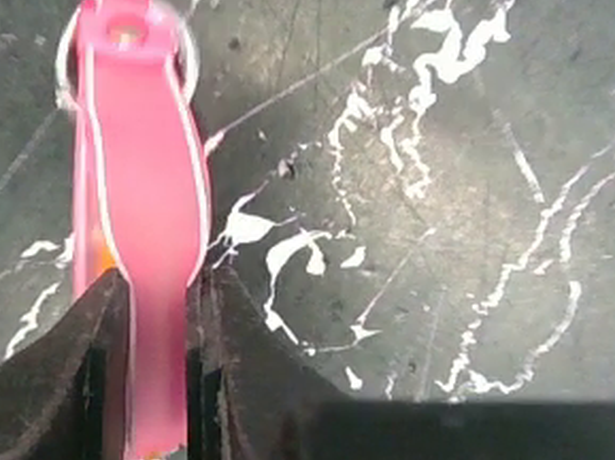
Question: What's the range from the camera to the spot at (x=88, y=382) (millimeters)? Leave out the unit.
Answer: 95

Question: From where this photo was taken, how far away is the spot at (x=539, y=311) (millimeters)? Leave out the unit.
Answer: 188

Question: Distance of the spot at (x=360, y=58) from the lens (millimeters)? Leave out the unit.
Answer: 180

Question: From the camera, how far is the spot at (x=579, y=113) (millimeters)? Leave out the unit.
Answer: 184

